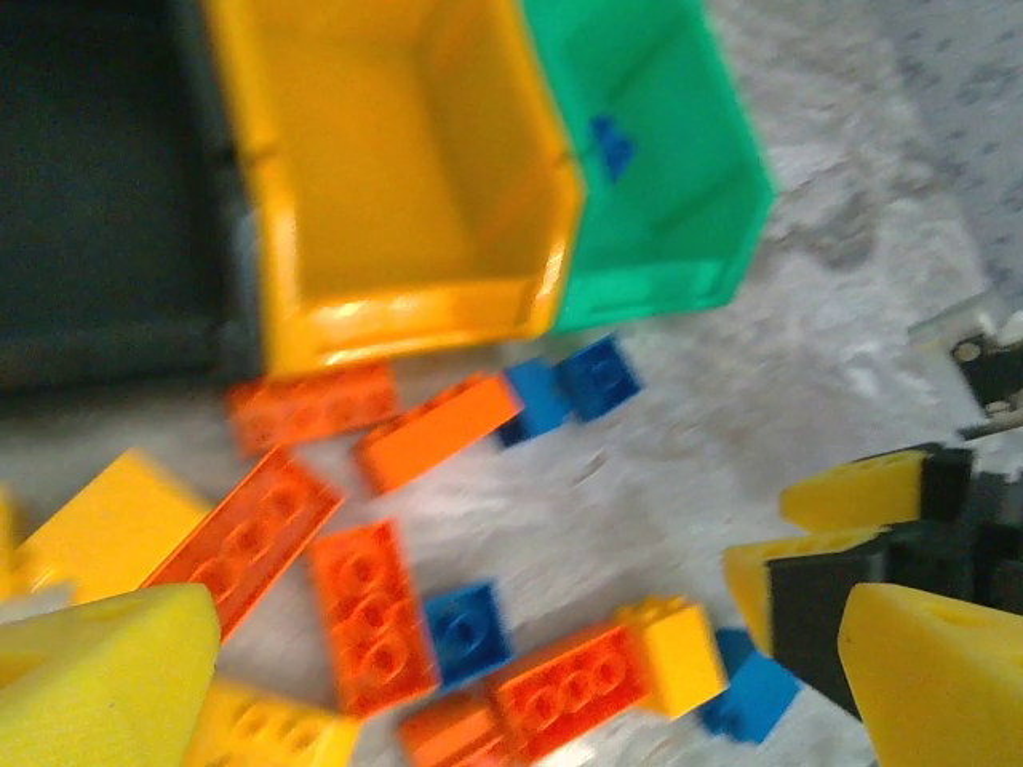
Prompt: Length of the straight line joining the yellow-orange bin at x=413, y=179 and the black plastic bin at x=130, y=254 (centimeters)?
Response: 12.7

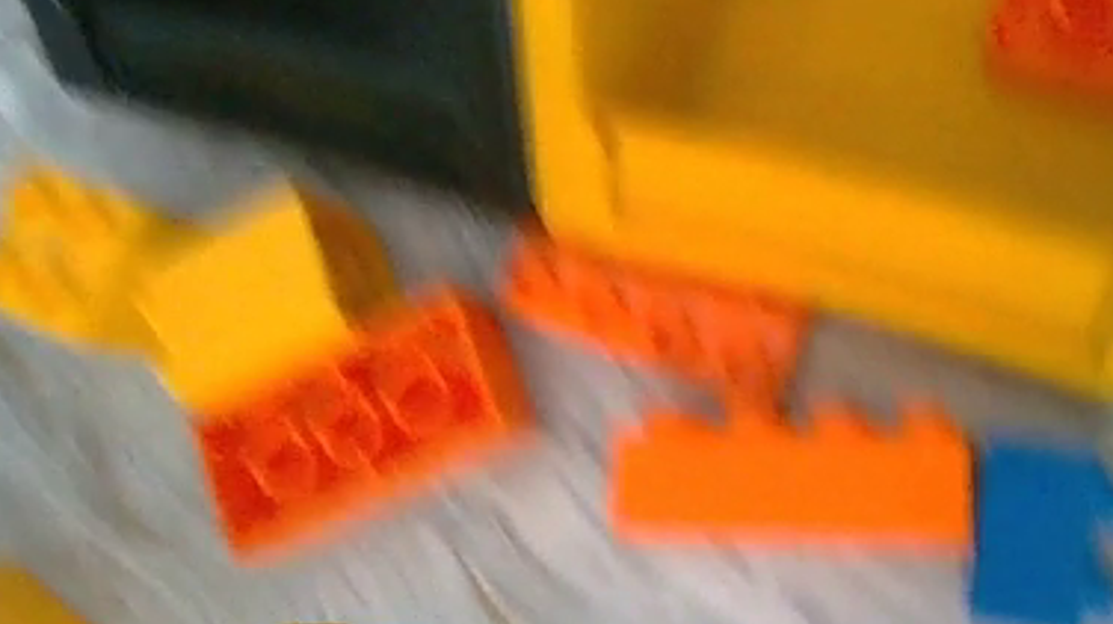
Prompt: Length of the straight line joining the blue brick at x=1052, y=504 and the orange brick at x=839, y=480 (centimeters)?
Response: 3.6

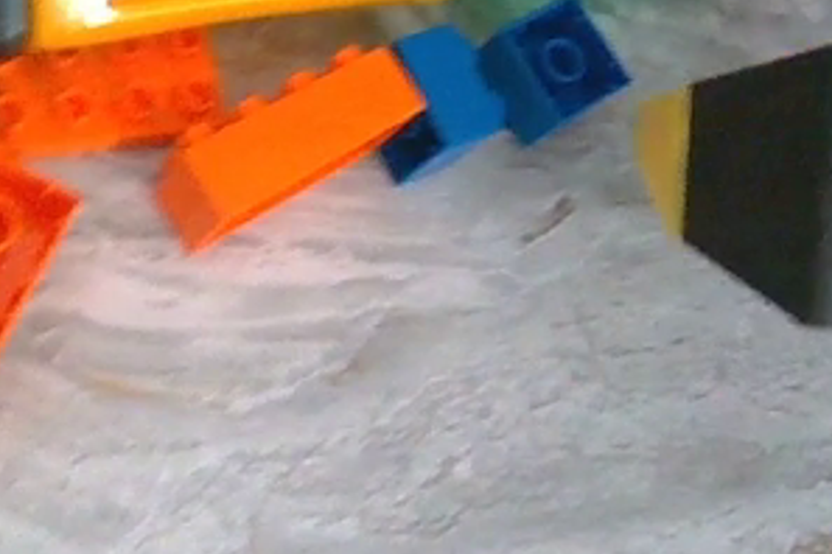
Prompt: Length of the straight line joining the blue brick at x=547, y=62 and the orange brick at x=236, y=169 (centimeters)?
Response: 10.6

